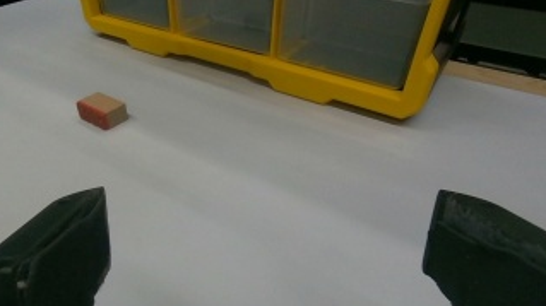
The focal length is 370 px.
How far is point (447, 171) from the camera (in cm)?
26.1
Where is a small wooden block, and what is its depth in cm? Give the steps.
Location: (101, 110)
Edge pixels: (81, 100), (122, 120)
Size in the image = √((122 - 81)² + (120 - 100)²) = 46 px
Physical size ≈ 3.8 cm
Depth = focal length · physical size / size in the image = 370 · 3.8 / 46 = 30.6 cm
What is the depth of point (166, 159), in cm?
27.3
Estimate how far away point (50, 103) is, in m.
0.34
